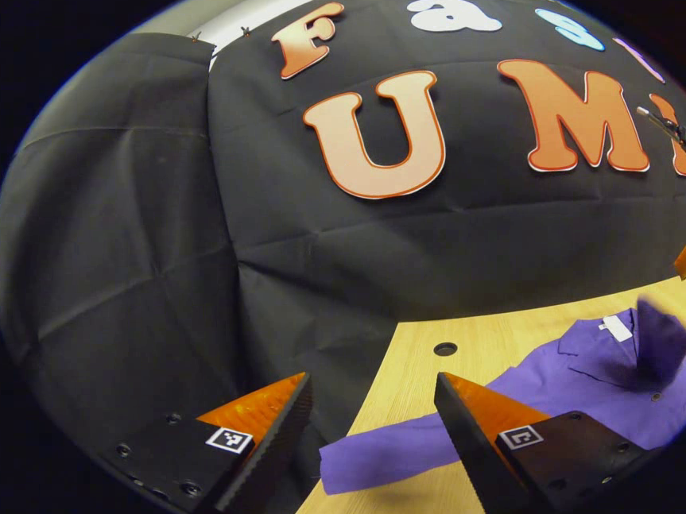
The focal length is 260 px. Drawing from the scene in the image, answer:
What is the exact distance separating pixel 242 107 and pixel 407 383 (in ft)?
3.115

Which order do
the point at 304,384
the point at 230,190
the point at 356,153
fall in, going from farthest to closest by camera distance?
the point at 230,190 > the point at 356,153 > the point at 304,384

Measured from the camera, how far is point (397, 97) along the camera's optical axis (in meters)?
0.454

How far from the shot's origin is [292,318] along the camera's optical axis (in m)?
0.799

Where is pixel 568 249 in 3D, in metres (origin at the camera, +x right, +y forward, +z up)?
(0.549, 0.441, 0.031)

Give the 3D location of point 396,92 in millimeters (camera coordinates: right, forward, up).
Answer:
(106, 450, 423)

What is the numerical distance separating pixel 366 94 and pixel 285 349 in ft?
2.875

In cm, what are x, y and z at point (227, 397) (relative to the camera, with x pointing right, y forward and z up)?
(-34.7, 57.3, -44.9)

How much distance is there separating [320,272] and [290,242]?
0.432ft

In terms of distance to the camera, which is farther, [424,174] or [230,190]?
[230,190]

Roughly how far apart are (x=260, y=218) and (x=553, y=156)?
78.0 cm

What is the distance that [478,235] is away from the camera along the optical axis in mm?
529

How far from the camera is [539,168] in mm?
393

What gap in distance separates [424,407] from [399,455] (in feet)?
0.473

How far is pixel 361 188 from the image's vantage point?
0.594 metres

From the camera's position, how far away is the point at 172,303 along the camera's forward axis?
0.506 meters

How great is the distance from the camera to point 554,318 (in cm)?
47.0

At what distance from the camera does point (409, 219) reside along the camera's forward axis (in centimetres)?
57.7

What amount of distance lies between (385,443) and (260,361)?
576 mm

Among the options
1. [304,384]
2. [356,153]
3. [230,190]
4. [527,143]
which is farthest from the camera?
[230,190]

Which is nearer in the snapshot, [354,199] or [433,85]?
[433,85]

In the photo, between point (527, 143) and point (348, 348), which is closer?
point (527, 143)

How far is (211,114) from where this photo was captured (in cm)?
62.3
